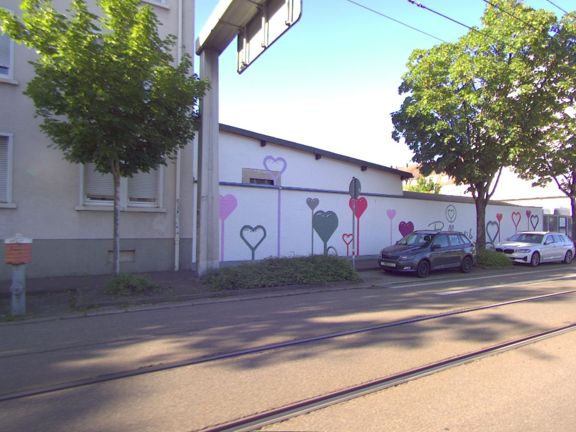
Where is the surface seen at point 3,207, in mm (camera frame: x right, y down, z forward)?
(-7330, -220, 9016)

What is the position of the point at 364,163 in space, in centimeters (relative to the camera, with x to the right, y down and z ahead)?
(340, -222, 1577)

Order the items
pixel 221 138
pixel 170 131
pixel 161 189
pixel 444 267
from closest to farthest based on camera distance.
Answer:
pixel 170 131 → pixel 161 189 → pixel 221 138 → pixel 444 267

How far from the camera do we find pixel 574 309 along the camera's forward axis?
6.59m

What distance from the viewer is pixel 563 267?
13.8m

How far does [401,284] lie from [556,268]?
26.2ft

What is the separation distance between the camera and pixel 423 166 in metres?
15.1

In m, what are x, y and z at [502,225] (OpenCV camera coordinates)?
(12.72, 0.56, 21.25)

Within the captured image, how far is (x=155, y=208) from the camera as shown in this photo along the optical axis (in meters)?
10.9

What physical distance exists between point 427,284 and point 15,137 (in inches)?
453

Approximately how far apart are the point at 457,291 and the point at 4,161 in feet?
38.7

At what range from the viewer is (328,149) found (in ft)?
48.1

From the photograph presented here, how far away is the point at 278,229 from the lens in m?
13.3

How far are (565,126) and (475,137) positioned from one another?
807 centimetres

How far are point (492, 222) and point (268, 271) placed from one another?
55.3 feet

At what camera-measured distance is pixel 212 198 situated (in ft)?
31.5

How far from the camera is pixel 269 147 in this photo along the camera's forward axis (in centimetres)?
1351

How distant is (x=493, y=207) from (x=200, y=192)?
59.8 feet

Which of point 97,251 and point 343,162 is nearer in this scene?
point 97,251

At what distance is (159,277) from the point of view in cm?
952

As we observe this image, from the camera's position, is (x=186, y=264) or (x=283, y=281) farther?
(x=186, y=264)

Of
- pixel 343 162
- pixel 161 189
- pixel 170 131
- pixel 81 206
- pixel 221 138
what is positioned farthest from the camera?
pixel 343 162

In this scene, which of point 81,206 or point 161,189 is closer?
point 81,206
